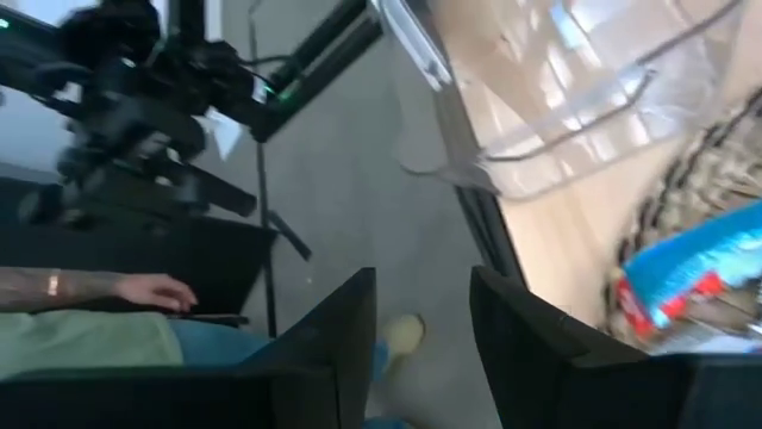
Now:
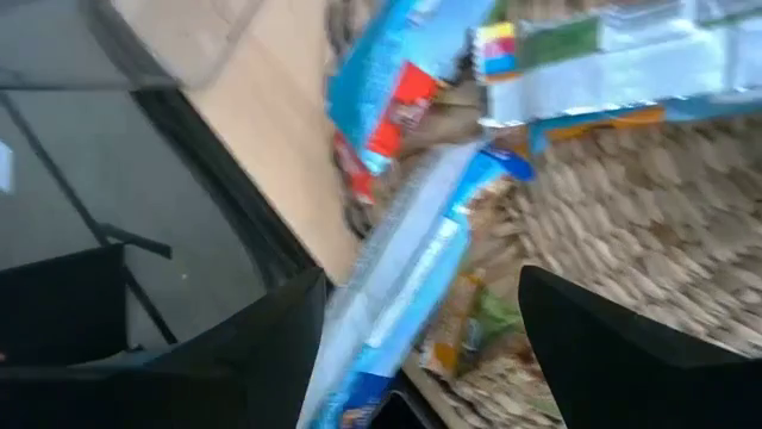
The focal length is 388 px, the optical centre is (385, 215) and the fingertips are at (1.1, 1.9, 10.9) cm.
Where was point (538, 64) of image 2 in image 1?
out of view
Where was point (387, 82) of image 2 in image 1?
[695, 277]
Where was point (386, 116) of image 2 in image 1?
[682, 295]
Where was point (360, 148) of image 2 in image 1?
[651, 304]
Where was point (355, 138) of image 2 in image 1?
[650, 297]
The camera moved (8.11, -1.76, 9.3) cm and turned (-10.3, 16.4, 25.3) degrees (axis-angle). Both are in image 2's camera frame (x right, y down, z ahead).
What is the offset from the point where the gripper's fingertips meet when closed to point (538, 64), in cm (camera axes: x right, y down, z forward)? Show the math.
Same point in image 1: out of view, so can't triangulate
Estimated depth ~ 11.2 cm
Right of the camera = (x - centre x) * depth / focal length = (538 - 385) * 11.2 / 388 = 4.4 cm
Down from the camera = (y - centre y) * depth / focal length = (64 - 215) * 11.2 / 388 = -4.4 cm
Offset = (right, down, depth) - fingertips = (4.4, -4.4, 11.2) - (1.1, 1.9, 10.9) = (3.3, -6.3, 0.3) cm
Would closing now pinch that exact spot? no
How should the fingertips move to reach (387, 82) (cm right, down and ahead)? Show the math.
Same point in image 1: (695, 277)
Lens distortion: small
Without the rotation = (695, 277) rotated by (10.3, -16.4, -25.3) degrees = (532, 108)
Shift in x = 532 - 387 = 145 px
Pixels from centre = 532 - 385 = 147 px
Depth = (focal length * move right - pixels from centre * move ahead) / shift = (388 * 8.11 - 147 * 9.3) / 145 = (3146.68 - 1367.1) / 145 = 1779.58 / 145 = 12.3 cm
Right of the camera = (x - centre x) * depth / focal length = (387 - 385) * 12.3 / 388 = 0.1 cm
Down from the camera = (y - centre y) * depth / focal length = (82 - 215) * 12.3 / 388 = -4.2 cm
Offset = (right, down, depth) - fingertips = (0.1, -4.2, 12.3) - (1.1, 1.9, 10.9) = (-1.0, -6.1, 1.4) cm
Would closing now pinch that exact spot? no
